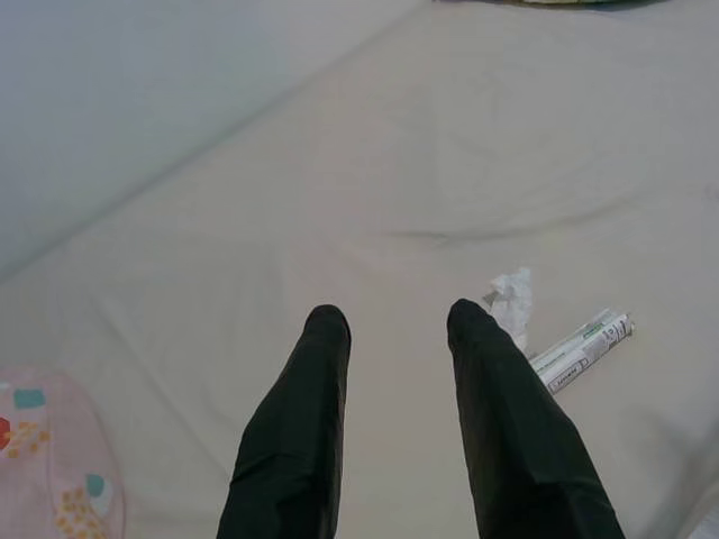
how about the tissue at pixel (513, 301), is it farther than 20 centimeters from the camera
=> Yes
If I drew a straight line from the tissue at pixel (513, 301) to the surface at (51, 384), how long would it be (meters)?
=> Approximately 0.525 meters.
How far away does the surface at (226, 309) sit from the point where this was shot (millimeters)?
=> Close to 575 millimeters.
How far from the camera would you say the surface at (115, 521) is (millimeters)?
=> Its depth is about 423 millimeters.
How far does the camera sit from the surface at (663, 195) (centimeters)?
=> The surface at (663, 195) sits about 50.9 centimeters away.
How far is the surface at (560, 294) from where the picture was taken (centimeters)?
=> The surface at (560, 294) sits about 46.0 centimeters away.
